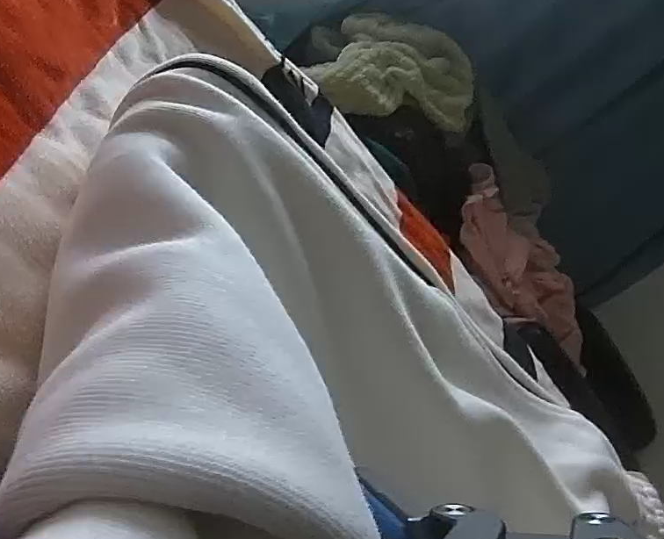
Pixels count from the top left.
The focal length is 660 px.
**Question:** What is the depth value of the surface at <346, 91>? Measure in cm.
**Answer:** approx. 135.4cm

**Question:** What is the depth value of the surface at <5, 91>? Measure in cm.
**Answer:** approx. 24.0cm

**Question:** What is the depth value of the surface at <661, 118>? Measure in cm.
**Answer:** approx. 188.4cm

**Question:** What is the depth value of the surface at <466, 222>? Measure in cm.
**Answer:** approx. 146.7cm

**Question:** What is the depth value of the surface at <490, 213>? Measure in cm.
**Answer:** approx. 149.3cm

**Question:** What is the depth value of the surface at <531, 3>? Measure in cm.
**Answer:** approx. 163.4cm

